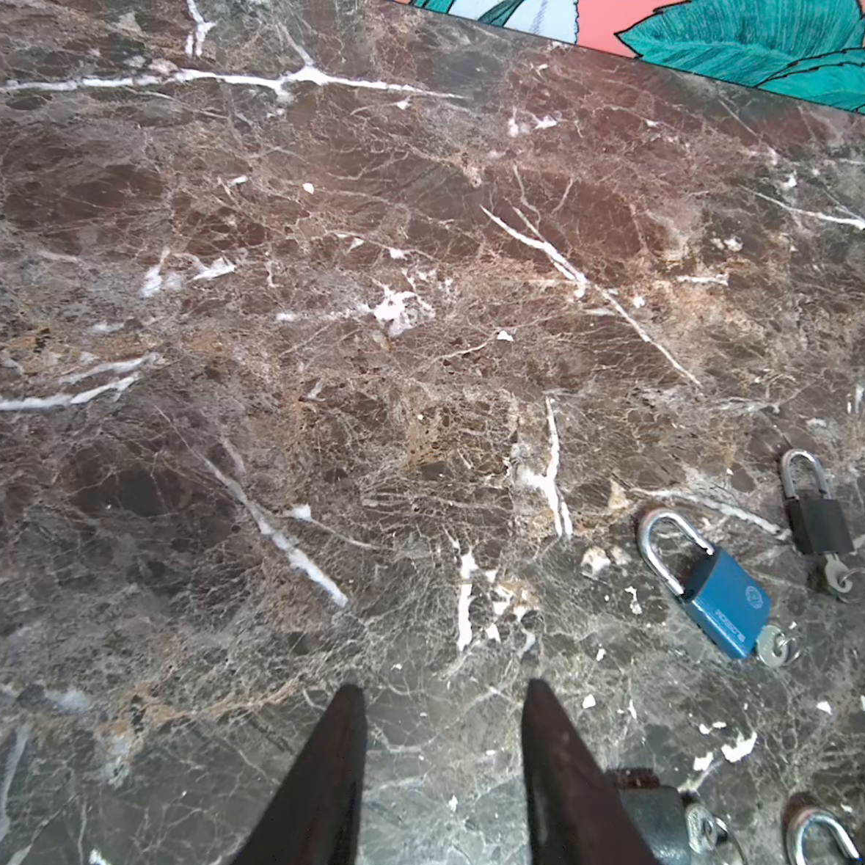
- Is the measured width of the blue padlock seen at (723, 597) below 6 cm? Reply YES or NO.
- YES
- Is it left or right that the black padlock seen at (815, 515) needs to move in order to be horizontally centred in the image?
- Left
